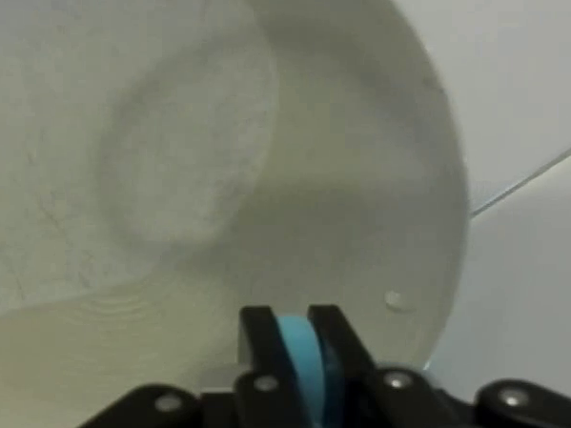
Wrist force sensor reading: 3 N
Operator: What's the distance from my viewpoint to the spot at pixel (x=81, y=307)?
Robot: Around 0.233 meters.
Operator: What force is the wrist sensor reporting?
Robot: The wrist sensor is reporting a force of 3 N.
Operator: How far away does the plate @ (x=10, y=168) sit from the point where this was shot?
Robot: Around 0.213 meters.
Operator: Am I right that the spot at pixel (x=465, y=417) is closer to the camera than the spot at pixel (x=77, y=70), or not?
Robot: Yes.
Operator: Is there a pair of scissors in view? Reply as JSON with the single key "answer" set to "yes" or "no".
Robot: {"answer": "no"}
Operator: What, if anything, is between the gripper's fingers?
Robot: A light blue object is between the gripper's fingers.
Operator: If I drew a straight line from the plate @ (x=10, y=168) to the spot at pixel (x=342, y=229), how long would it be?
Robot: Around 0.107 meters.
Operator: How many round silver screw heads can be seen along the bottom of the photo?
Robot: Four screw heads
